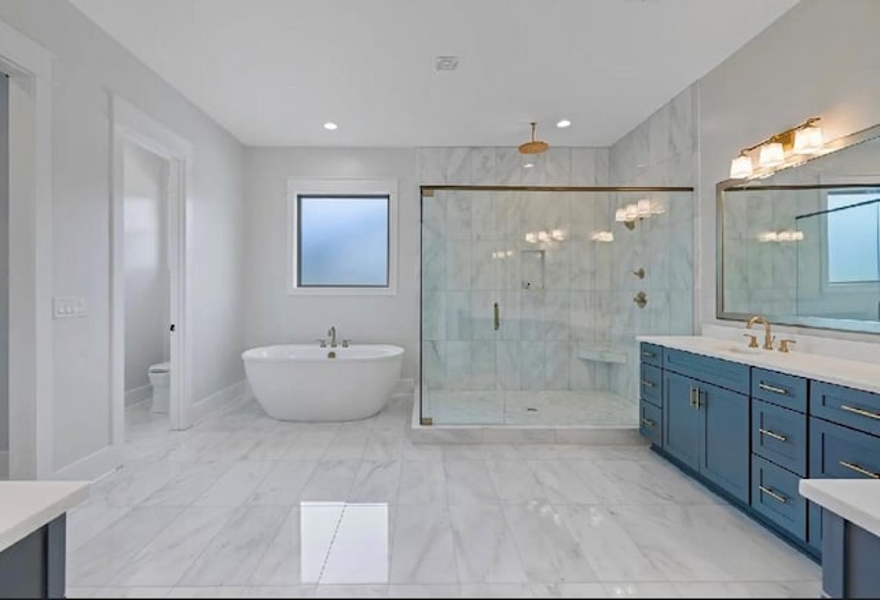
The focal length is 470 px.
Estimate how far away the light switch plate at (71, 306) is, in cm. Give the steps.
Edges: (52, 307), (87, 307)
Real size ≈ 19.5 cm
Size in pixels = 87 - 52 = 35 px
Distance = focal length · real size / size in pixels = 470 · 19.5 / 35 = 261.9 cm
